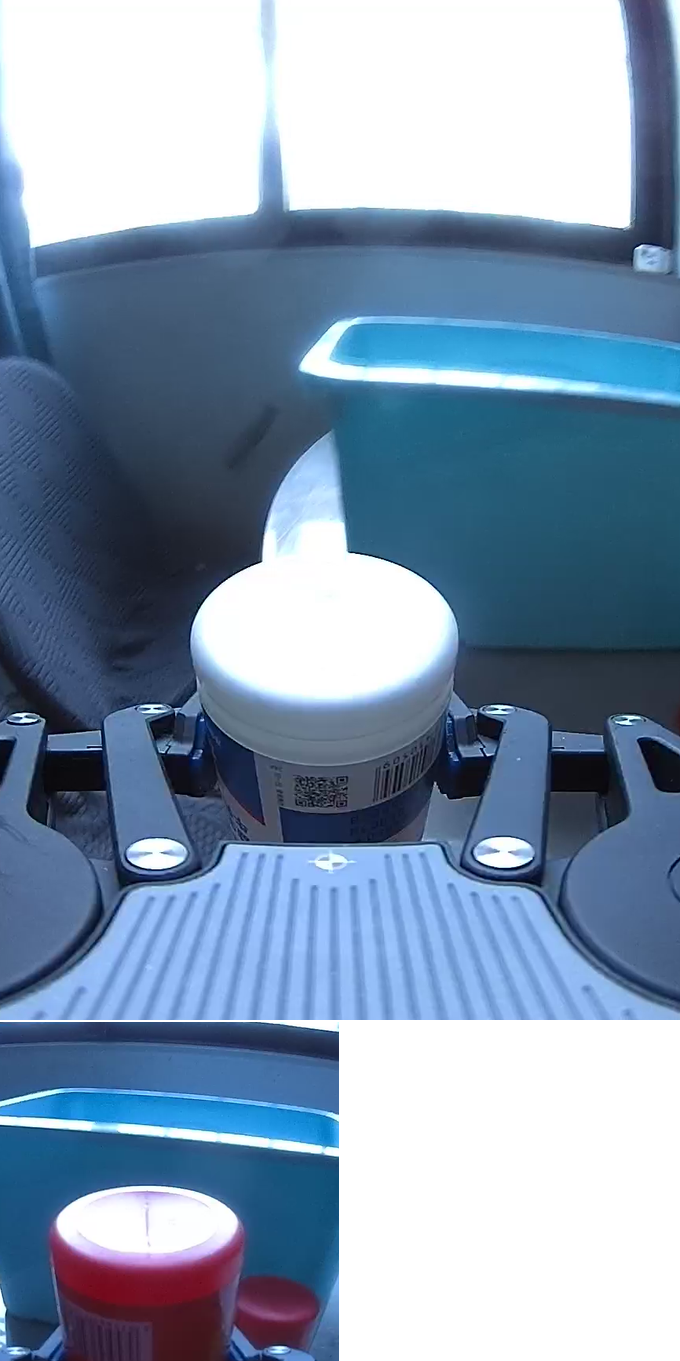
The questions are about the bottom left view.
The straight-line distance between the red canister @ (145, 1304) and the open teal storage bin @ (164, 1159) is 0.190 metres.
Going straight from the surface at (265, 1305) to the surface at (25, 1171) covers 0.184 metres.
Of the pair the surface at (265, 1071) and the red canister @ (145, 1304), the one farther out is the surface at (265, 1071).
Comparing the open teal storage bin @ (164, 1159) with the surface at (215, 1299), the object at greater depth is the open teal storage bin @ (164, 1159).
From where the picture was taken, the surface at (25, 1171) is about 0.295 metres away.
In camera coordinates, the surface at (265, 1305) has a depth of 0.212 metres.
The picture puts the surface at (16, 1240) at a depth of 0.324 metres.
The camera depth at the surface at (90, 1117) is 0.488 metres.
